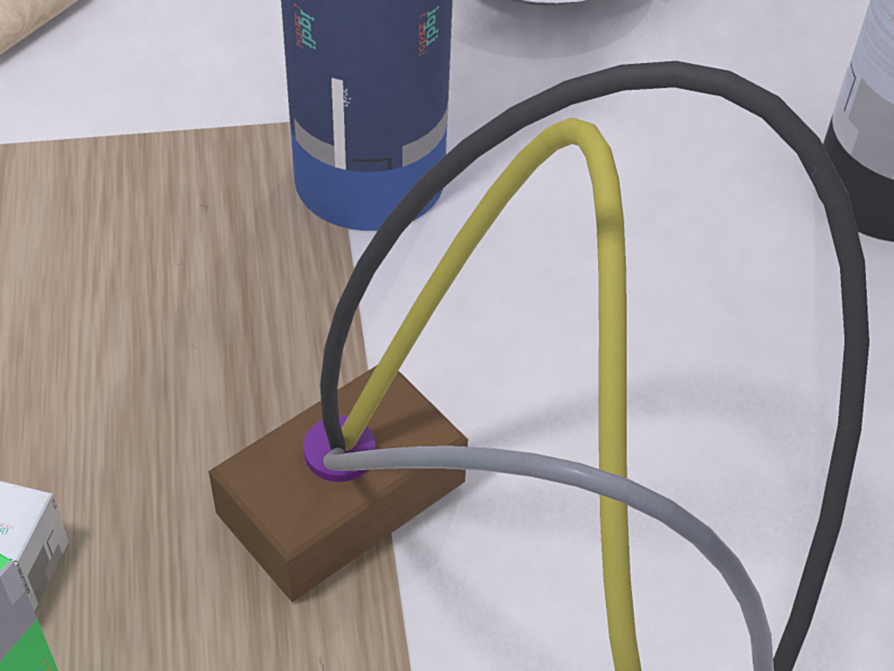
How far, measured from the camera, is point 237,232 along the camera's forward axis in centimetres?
68.8

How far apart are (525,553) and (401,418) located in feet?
0.25

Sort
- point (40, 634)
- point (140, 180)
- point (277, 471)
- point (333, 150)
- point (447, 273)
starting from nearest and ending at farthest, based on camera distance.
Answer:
point (40, 634)
point (447, 273)
point (277, 471)
point (333, 150)
point (140, 180)

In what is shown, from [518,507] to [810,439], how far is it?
0.14m

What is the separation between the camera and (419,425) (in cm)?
57.6

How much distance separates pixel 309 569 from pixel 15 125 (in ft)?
1.04

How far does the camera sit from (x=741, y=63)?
30.75 inches

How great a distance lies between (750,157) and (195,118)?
0.29m

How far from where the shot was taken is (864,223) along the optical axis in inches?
27.44

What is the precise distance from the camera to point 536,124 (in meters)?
0.74

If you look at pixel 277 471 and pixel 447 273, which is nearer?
pixel 447 273

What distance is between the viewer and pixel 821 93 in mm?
767

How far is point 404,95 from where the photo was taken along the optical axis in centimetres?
63.0

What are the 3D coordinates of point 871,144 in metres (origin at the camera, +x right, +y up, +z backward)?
(0.199, 0.089, -0.664)

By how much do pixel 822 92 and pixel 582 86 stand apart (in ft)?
1.52

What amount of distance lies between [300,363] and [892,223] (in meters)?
0.29

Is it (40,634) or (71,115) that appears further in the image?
(71,115)

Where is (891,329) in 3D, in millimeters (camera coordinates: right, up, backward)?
(208, 3, -664)

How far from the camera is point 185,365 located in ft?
2.09

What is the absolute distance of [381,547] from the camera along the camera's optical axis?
1.905 feet

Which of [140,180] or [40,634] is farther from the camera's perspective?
[140,180]

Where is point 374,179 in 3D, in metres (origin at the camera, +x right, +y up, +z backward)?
(-0.034, 0.073, -0.665)

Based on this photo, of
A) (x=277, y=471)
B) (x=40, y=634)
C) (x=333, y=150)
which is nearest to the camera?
(x=40, y=634)
